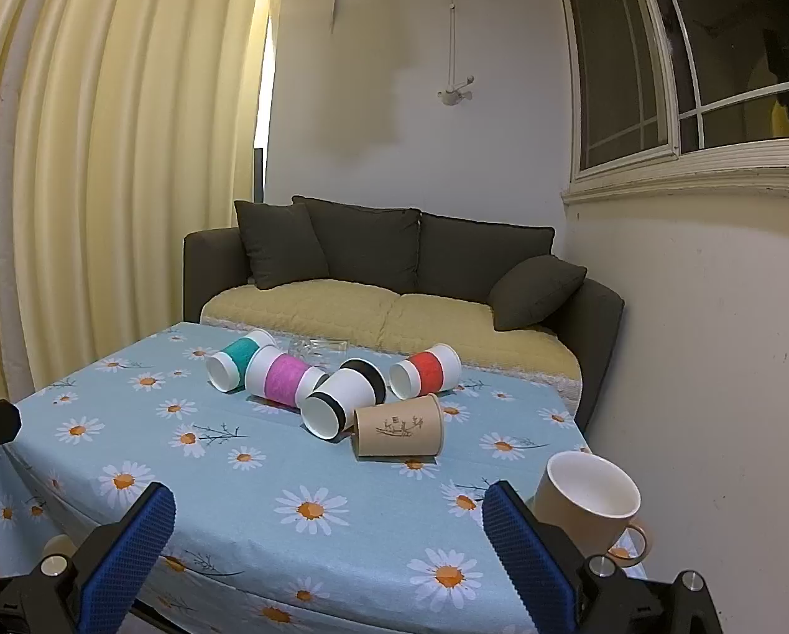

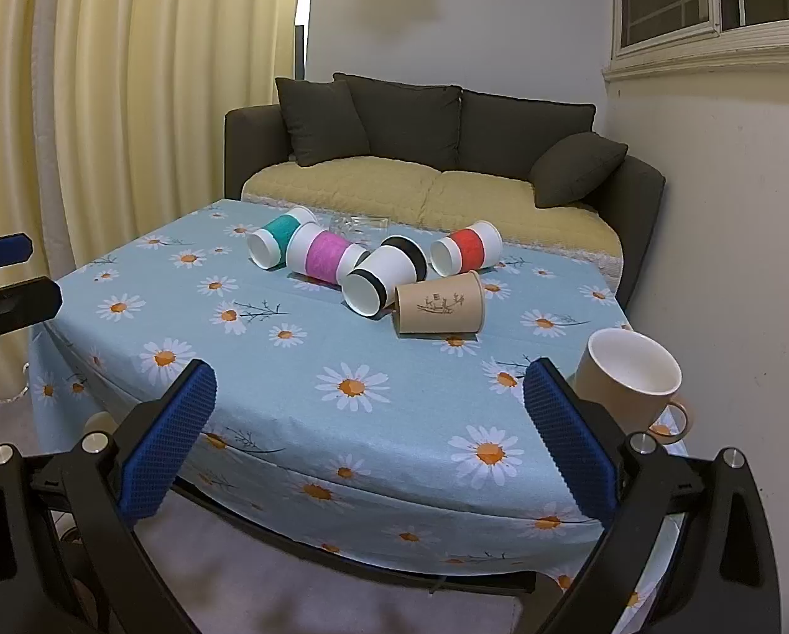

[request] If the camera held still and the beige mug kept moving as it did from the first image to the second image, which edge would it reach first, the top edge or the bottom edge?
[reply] The top edge.
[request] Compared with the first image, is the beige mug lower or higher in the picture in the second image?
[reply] Higher.
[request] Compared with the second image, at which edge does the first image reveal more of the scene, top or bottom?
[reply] Top.
